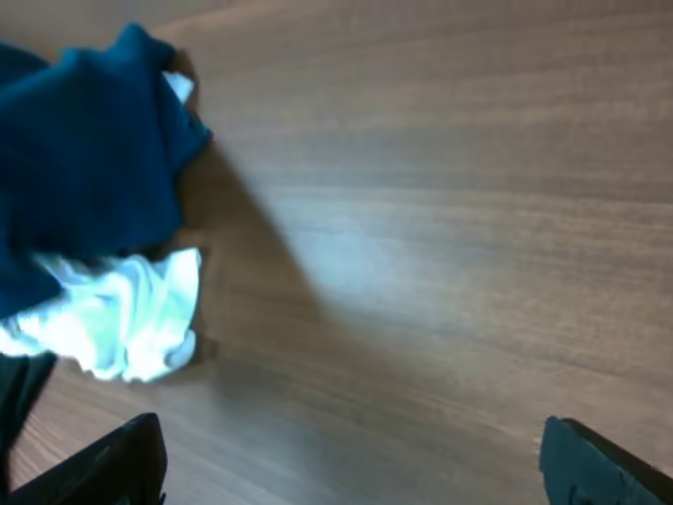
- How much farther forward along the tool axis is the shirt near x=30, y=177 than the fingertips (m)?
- Around 0.28 metres to go.
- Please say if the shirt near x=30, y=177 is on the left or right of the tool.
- Left for the shirt near x=30, y=177.
